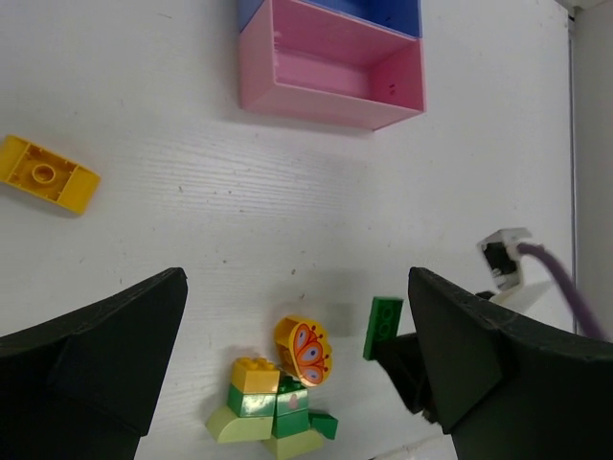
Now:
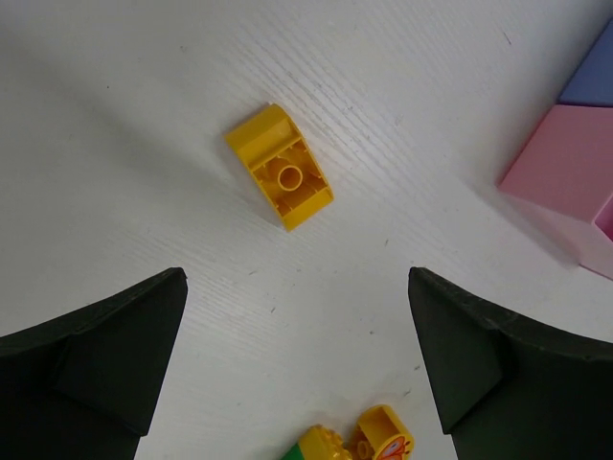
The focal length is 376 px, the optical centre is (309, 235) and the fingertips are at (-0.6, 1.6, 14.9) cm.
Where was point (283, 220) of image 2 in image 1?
[62, 204]
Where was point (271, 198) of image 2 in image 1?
[38, 193]
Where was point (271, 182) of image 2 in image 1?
[28, 181]
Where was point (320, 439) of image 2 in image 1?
[249, 370]
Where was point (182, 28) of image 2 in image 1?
out of view
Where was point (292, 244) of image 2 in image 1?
[98, 224]
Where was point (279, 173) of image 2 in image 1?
[32, 173]
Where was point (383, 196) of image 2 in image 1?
[150, 158]
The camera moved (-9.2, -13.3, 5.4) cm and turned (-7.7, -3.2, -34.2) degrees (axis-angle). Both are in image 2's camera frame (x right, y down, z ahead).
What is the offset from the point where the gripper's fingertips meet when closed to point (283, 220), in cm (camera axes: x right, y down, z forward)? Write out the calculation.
Match in image 1: (62, 204)
Lens distortion: small
Without the rotation = (62, 204) rotated by (7.7, 3.2, 34.2) degrees = (155, 26)
Disparity in y = 26 - 220 = -194 px
Pixels from centre = 26 - 235 = -209 px
Depth = (focal length * move down - pixels from centre * move ahead) / disparity = (376 * (-13.3) - (-209) * 5.4) / (-194) = (-5000.8 - (-1128.6)) / (-194) = -3872.2 / (-194) = 20.0 cm
Right of the camera = (x - centre x) * depth / focal length = (283 - 309) * 20.0 / 376 = -1.4 cm
Down from the camera = (y - centre y) * depth / focal length = (220 - 235) * 20.0 / 376 = -0.8 cm
From the fingertips = (right, down, depth) - fingertips = (-1.4, -0.8, 20.0) - (-0.6, 1.6, 14.9) = (-0.8, -2.4, 5.1) cm
Between the fingers? no
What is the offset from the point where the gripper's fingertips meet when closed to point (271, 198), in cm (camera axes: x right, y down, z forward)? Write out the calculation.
Match in image 1: (38, 193)
Lens distortion: small
Without the rotation = (38, 193) rotated by (7.7, 3.2, 34.2) degrees = (140, 3)
Disparity in y = 3 - 198 = -195 px
Pixels from centre = 3 - 235 = -232 px
Depth = (focal length * move down - pixels from centre * move ahead) / disparity = (376 * (-13.3) - (-232) * 5.4) / (-195) = (-5000.8 - (-1252.8)) / (-195) = -3748 / (-195) = 19.2 cm
Right of the camera = (x - centre x) * depth / focal length = (271 - 309) * 19.2 / 376 = -1.9 cm
Down from the camera = (y - centre y) * depth / focal length = (198 - 235) * 19.2 / 376 = -1.9 cm
From the fingertips = (right, down, depth) - fingertips = (-1.9, -1.9, 19.2) - (-0.6, 1.6, 14.9) = (-1.3, -3.5, 4.3) cm
Between the fingers? no
